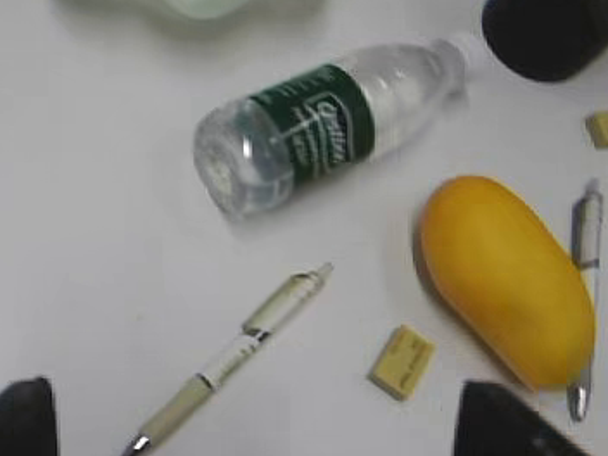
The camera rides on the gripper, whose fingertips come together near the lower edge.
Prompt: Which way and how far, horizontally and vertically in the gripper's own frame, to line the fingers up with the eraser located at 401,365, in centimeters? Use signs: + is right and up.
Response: (8.0, -15.2)

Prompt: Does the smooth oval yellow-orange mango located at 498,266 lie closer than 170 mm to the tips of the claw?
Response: No

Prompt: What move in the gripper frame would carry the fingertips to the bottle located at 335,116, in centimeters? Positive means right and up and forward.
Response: (4.6, -3.5, 31.4)

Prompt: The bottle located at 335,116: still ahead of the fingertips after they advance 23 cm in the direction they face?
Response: Yes

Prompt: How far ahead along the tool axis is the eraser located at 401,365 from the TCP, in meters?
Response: 0.272

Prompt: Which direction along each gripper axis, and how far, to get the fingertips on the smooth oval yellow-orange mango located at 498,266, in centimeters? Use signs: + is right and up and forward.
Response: (12.5, -10.2, 28.1)

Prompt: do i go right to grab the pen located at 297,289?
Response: Yes

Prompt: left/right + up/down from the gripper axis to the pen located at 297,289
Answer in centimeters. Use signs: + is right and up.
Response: (2.8, -12.0)

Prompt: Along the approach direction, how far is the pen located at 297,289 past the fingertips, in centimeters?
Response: 29.2

